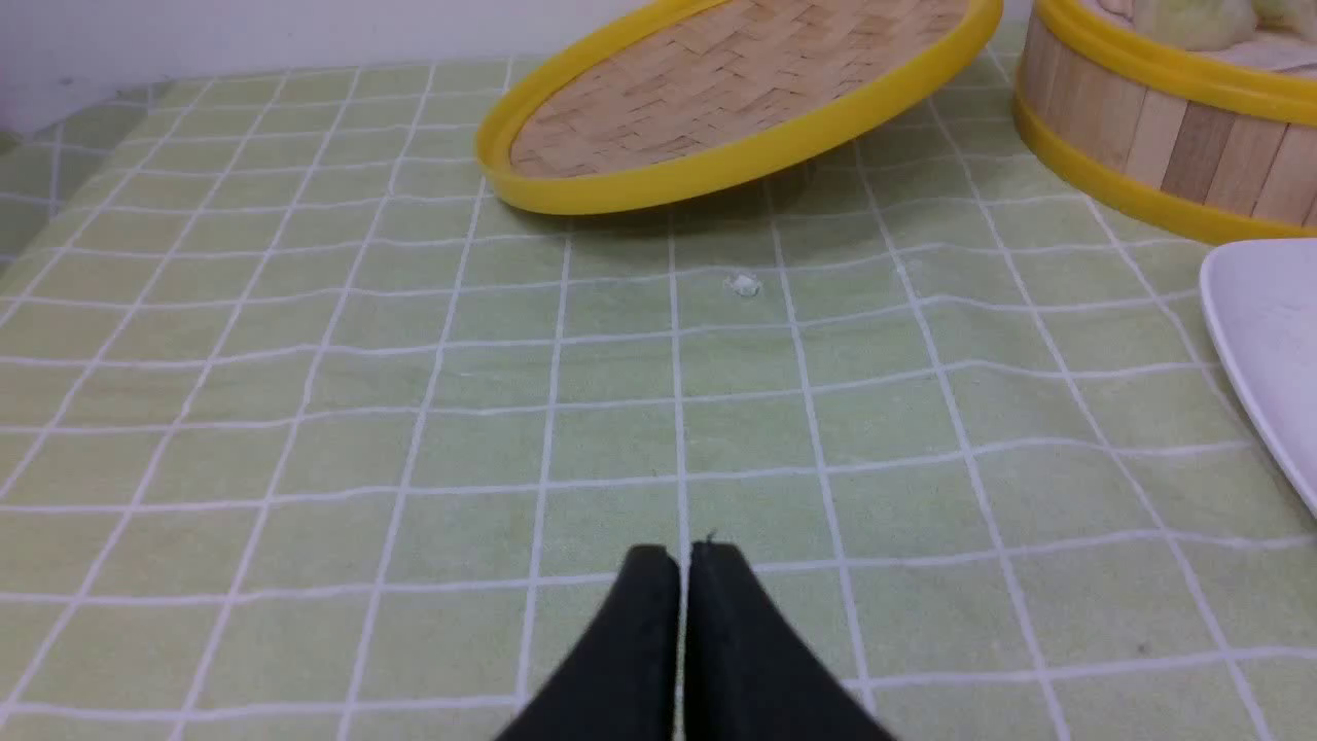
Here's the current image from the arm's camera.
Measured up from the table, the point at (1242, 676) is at 0.0 in.
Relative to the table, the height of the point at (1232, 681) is 0.0 in.
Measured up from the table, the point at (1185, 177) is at 1.0 in.
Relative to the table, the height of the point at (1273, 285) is 0.6 in.
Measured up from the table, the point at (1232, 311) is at 0.7 in.
